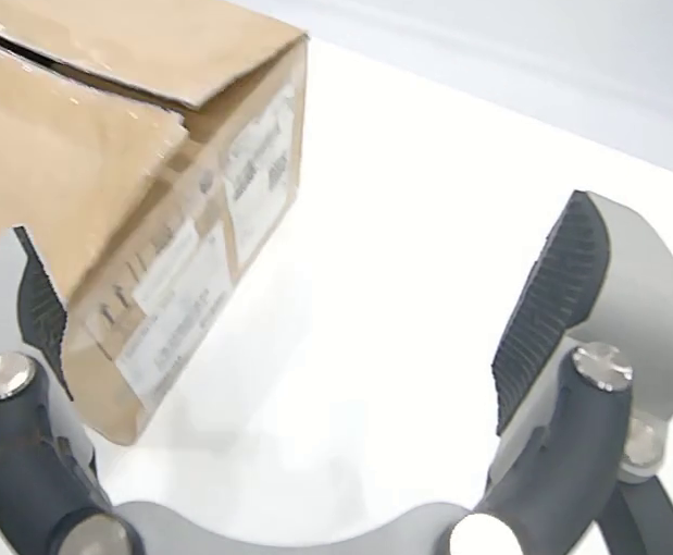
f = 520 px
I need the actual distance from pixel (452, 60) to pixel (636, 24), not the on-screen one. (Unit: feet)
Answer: Somewhere around 2.3 ft.
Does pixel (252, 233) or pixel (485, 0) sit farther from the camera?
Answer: Pixel (485, 0) is the more distant one.
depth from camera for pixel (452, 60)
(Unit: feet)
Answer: 4.7 ft, roughly.
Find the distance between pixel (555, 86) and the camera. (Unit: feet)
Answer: 4.7 ft, roughly.
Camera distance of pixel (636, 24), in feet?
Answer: 5.2 ft from the camera.
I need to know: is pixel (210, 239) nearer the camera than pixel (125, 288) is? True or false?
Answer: False
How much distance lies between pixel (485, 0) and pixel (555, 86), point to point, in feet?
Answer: 1.3 ft or so.
